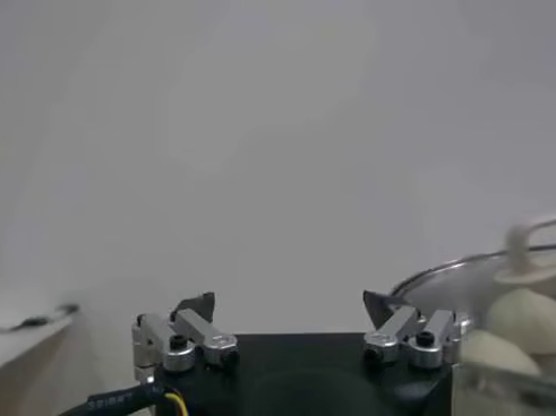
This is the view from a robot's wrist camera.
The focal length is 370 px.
**Question:** Could you estimate how far point (437, 360) is from the camera in centimetres?
**Answer:** 14.8

**Question:** Could you estimate how far point (347, 190) is from the camera in centimetres?
**Answer:** 62.3

**Question:** Could you estimate how far point (442, 218) is from the camera in centimetres?
**Answer:** 62.2

